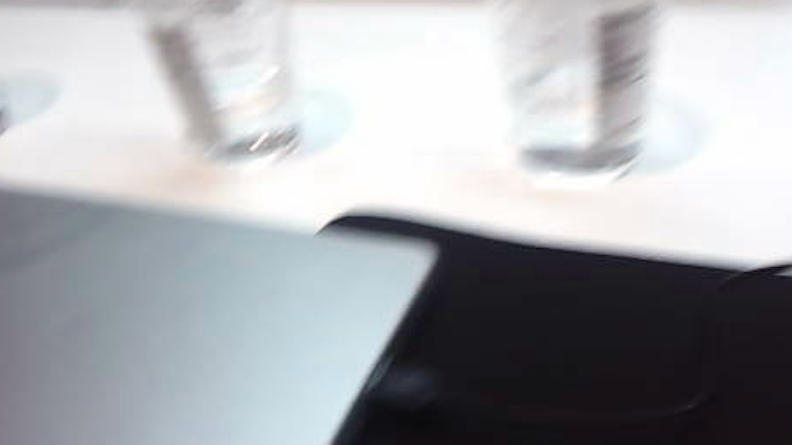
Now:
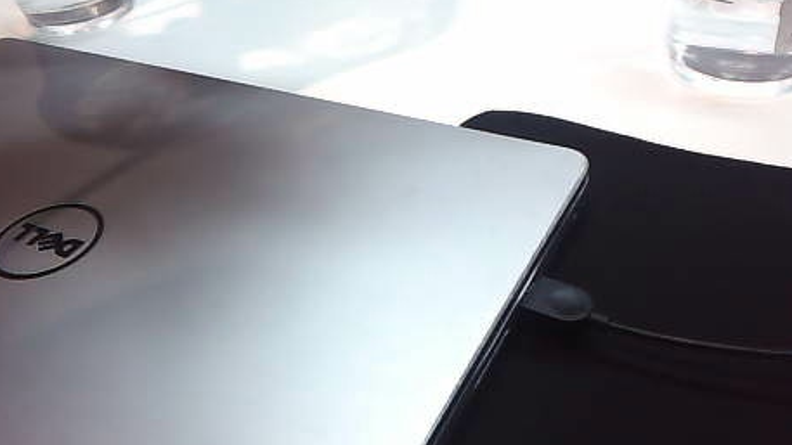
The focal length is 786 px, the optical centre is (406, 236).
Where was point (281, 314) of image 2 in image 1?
[143, 422]
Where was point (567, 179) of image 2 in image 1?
[414, 274]
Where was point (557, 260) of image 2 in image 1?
[412, 344]
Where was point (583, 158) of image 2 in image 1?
[430, 253]
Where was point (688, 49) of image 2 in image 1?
[529, 146]
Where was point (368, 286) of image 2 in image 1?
[228, 388]
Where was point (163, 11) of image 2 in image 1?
[38, 130]
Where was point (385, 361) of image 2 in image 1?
out of view
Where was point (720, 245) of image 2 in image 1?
[554, 323]
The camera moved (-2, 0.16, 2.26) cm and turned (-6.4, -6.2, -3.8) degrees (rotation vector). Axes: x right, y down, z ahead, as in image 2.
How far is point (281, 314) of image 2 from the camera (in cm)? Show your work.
Same point in image 1: (143, 422)
Lens distortion: small
With the camera's turn undone = (143, 422) rotated by (6.4, 6.2, 3.8) degrees = (230, 313)
Disparity in x = 230 - 281 = -51 px
Pixels from centre = 230 - 406 = -176 px
Depth = (focal length * move right - pixels from centre * move ahead) / disparity = (786 * (-2) - (-176) * 2.26) / (-51) = (-1572 - (-397.76)) / (-51) = -1174.24 / (-51) = 23.0 cm
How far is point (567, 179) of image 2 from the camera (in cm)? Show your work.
Same point in image 1: (414, 274)
Lens distortion: small
With the camera's turn undone = (414, 274) rotated by (6.4, 6.2, 3.8) degrees = (500, 189)
Disparity in x = 500 - 567 = -67 px
Pixels from centre = 500 - 406 = 94 px
Depth = (focal length * move right - pixels from centre * move ahead) / disparity = (786 * (-2) - 94 * 2.26) / (-67) = (-1572 - 212.44) / (-67) = -1784.44 / (-67) = 26.6 cm
